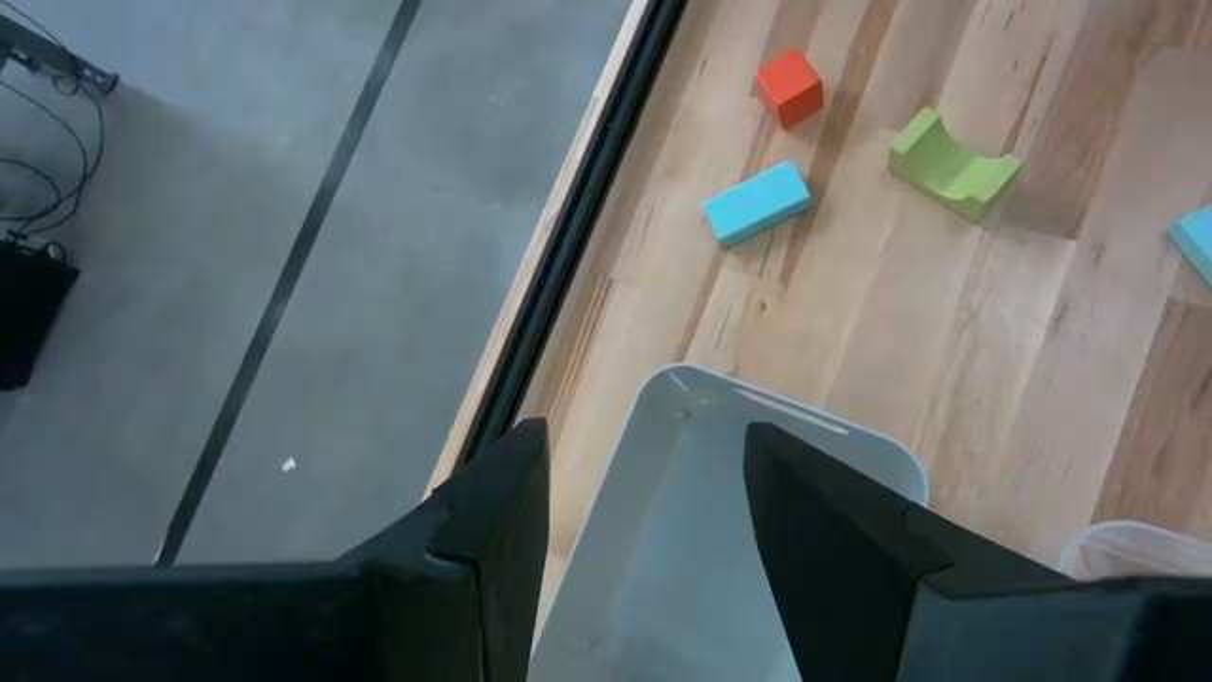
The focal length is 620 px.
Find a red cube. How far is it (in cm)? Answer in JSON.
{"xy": [788, 78], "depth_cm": 37.2}
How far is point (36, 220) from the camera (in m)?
2.25
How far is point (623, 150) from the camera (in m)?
0.43
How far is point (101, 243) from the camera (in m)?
2.13
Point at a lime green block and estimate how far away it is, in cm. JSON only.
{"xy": [966, 179], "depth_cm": 33.5}
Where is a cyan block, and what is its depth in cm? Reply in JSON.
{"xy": [771, 196], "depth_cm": 37.5}
